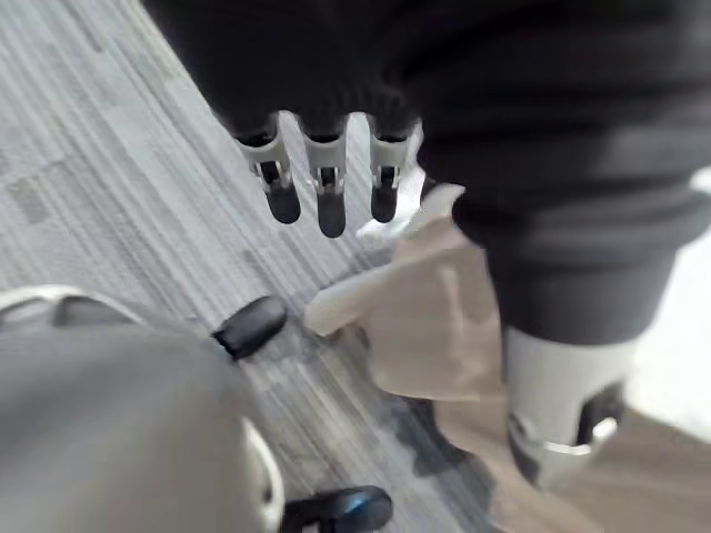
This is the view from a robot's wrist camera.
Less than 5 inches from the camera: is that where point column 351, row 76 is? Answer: yep
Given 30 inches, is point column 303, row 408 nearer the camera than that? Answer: yep
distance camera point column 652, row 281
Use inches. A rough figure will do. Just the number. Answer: 2
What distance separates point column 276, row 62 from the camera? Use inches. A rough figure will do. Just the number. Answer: 3
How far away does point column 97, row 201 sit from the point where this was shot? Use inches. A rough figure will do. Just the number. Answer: 22
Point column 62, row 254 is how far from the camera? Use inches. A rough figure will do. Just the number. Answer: 21
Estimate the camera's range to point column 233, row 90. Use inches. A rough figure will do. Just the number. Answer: 3
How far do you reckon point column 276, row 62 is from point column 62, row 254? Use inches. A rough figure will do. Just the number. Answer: 26
